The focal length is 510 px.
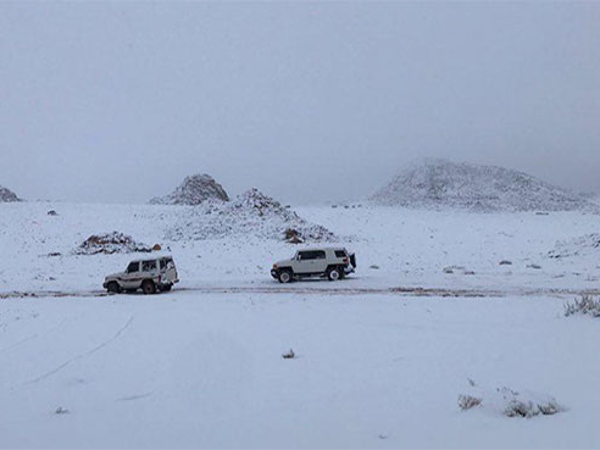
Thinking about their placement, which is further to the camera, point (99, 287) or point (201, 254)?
point (201, 254)

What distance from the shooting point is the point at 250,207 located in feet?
173

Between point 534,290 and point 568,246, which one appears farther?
point 568,246

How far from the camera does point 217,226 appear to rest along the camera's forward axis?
48.7m

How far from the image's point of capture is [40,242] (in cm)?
4607

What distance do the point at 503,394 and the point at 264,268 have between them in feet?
85.6

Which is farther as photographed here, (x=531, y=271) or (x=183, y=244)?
(x=183, y=244)

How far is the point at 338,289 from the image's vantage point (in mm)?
21585

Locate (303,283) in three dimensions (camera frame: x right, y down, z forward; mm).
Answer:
(131, 2863, 24808)

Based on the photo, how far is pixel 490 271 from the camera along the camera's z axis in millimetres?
28920

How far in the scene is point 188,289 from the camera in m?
22.9

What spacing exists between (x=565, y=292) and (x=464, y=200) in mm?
63887

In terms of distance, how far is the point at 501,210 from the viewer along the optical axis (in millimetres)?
74330

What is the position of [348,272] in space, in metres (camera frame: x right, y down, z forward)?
(2.42, 2.41, 25.84)

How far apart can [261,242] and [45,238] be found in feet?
70.6

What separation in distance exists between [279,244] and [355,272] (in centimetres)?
1348

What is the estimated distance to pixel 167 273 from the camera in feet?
73.5

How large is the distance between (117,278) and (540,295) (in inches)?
671

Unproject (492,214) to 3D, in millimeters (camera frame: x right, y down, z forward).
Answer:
(25779, -1464, 69443)

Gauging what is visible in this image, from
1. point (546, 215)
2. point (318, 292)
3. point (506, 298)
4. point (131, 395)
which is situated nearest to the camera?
point (131, 395)

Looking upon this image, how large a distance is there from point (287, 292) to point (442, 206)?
204 feet

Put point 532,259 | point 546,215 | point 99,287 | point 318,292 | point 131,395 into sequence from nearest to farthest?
point 131,395 < point 318,292 < point 99,287 < point 532,259 < point 546,215

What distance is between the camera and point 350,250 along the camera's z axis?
41518mm
